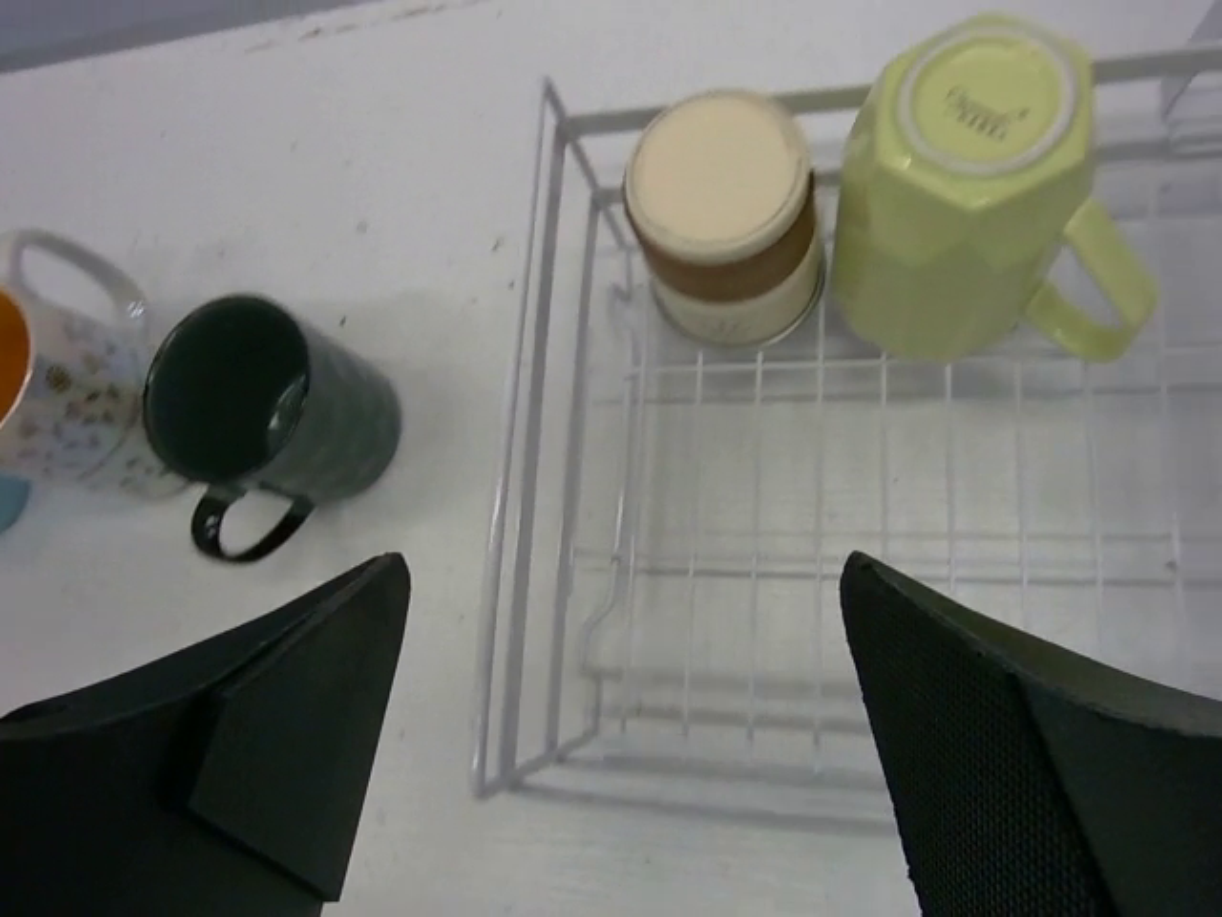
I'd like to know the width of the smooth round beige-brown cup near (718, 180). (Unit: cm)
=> About 6.4 centimetres.
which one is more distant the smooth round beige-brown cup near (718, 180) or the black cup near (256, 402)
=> The black cup.
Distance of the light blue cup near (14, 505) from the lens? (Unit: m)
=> About 0.456 metres.
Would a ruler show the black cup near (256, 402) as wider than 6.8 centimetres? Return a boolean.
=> True
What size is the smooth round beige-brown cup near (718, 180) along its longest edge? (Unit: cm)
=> About 9.9 centimetres.
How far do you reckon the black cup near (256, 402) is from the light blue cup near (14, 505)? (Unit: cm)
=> About 19.3 centimetres.
